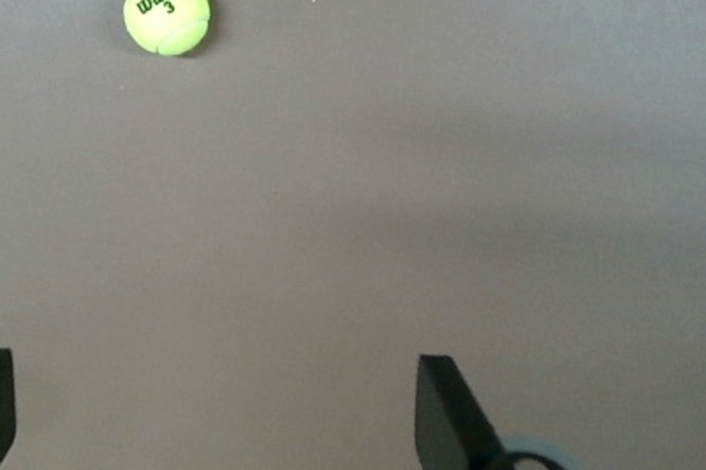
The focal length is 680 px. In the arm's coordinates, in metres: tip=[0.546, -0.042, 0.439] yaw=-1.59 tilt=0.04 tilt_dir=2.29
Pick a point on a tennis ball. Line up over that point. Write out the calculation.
Tennis ball: at (166, 6)
Where the gripper would land: (262, 149)
Error right in the image ≈ -0.070 m
Error up in the image ≈ 0.122 m
Image right, in the arm's axes = (cos(yaw), sin(yaw)) = (cos(-1.59), sin(-1.59)) = (-0.019, -1.000)
Image up, in the arm's axes = (-sin(yaw), cos(yaw)) = (1.000, -0.019)
Move = error right * image right + error up * image up = -0.070 * (-0.019, -1.000) + 0.122 * (1.000, -0.019) = (0.123, 0.068) m
New position = tip + move = (0.546, -0.042) + (0.123, 0.068) = (0.669, 0.026) m
Distance to move = sqrt(0.123^2 + 0.068^2) = 0.141 m
Lined up to begin with (within 0.02 m)? 0.141 >= 0.02, so no
